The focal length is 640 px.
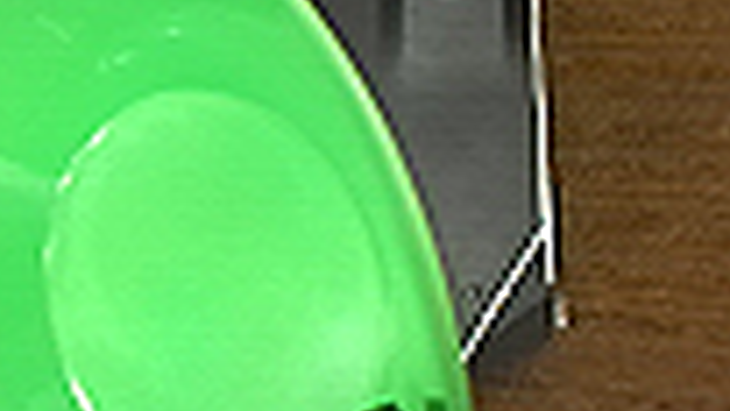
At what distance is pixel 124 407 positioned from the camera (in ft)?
0.579

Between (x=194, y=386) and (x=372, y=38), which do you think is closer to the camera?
(x=194, y=386)

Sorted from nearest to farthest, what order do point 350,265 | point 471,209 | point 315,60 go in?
point 315,60 → point 350,265 → point 471,209

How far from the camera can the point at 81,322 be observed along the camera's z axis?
7.05 inches

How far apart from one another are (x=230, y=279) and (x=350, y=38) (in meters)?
0.326

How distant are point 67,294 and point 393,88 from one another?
30.5 cm

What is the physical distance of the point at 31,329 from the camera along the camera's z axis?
18.1 centimetres

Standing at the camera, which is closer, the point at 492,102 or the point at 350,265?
the point at 350,265

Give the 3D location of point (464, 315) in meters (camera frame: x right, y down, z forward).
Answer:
(0.063, 0.070, 0.426)

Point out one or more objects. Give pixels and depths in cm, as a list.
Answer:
- bright green bowl [74,194]: 17.9 cm

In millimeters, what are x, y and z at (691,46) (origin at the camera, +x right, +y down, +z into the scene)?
(247, -123, 503)

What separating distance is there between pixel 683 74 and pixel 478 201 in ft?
0.660

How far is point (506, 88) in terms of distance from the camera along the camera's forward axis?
17.31 inches

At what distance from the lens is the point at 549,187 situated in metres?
0.439

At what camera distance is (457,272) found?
1.401ft

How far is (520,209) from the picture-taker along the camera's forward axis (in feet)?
1.414

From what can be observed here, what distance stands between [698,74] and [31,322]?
19.49 inches

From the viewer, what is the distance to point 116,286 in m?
0.175
